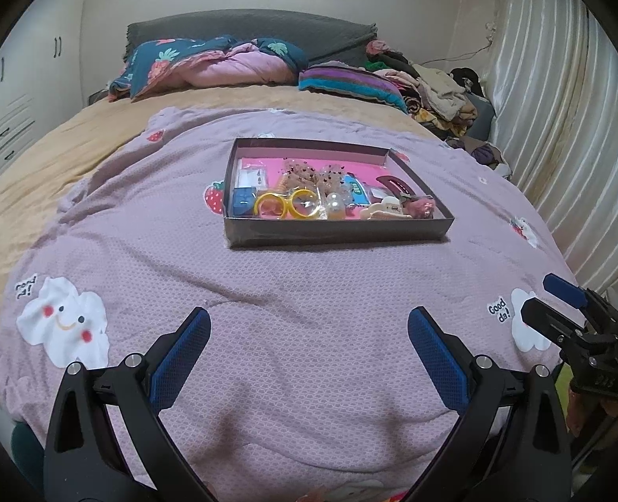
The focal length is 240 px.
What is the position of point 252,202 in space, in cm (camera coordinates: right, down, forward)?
(-6.5, -5.6, 27.3)

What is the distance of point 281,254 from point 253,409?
156 millimetres

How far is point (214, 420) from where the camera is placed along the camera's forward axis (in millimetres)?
133

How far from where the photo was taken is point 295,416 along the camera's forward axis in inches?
5.70

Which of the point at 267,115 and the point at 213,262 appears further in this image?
the point at 267,115

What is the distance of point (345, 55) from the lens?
154.7 cm

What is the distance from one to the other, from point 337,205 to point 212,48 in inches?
49.28

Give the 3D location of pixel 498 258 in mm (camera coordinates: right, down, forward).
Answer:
(311, 15, 312)

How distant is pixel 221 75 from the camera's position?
937 millimetres

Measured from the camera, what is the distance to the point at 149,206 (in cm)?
27.5

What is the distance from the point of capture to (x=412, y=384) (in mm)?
173

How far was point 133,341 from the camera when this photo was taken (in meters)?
0.16

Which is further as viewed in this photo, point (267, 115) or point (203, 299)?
point (267, 115)

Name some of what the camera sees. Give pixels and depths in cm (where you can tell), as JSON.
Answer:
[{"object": "lilac blanket", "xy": [269, 292], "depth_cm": 21.8}, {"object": "pale curtain", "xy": [565, 130]}, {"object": "shallow dark box", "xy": [336, 235], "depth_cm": 26.9}, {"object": "frilly beige scrunchie", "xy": [320, 176], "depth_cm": 32.7}, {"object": "maroon hair clip", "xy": [395, 185], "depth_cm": 35.2}]

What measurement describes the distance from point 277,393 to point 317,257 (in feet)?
0.48

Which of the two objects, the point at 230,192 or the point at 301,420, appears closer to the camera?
the point at 301,420

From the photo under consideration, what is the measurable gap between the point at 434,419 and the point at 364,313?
12.3 centimetres

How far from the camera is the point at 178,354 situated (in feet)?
0.24
